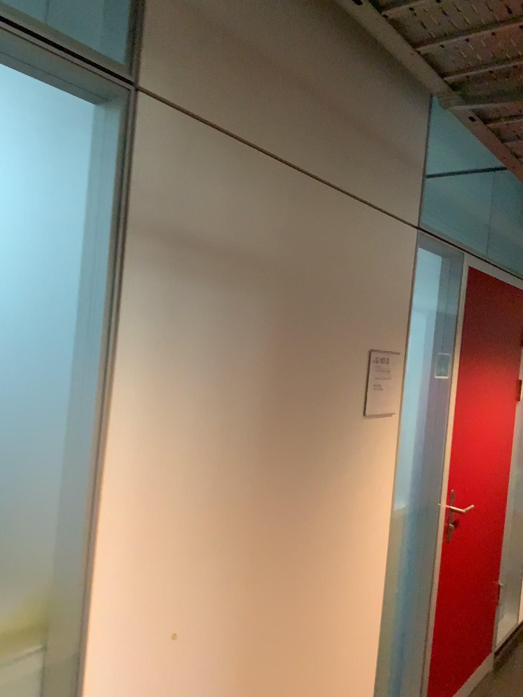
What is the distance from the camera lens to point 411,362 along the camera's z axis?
2.38 m

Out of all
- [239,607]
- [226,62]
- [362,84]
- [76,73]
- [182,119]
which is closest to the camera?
[76,73]

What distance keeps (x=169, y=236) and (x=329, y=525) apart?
3.39ft

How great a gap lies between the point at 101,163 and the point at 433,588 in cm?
224

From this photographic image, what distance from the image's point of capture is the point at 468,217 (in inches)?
157

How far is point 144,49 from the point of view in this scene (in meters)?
1.09

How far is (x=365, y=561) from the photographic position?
1948mm

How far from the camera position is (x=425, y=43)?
1.18 meters

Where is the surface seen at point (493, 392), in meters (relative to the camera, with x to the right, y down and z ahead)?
(1.11, 0.25, 2.78)

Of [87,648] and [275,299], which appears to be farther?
[275,299]

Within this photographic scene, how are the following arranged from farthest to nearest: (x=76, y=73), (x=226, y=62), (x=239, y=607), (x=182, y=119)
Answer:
(x=239, y=607) → (x=226, y=62) → (x=182, y=119) → (x=76, y=73)

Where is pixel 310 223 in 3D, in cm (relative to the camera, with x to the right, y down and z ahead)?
(13, -31, 155)

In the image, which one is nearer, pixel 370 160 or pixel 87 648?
pixel 87 648

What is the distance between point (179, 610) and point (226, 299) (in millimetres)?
690

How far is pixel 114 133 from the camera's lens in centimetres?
107

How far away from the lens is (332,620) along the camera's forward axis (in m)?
1.80

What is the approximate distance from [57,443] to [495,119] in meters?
1.32

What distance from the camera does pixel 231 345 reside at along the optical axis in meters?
1.34

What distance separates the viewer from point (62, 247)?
1.10 meters

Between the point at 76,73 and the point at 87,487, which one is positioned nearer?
the point at 76,73

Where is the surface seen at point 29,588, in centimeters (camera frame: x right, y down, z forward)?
(-45, 49, 114)

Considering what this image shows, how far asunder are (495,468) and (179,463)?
219cm

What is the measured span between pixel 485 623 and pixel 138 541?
267cm
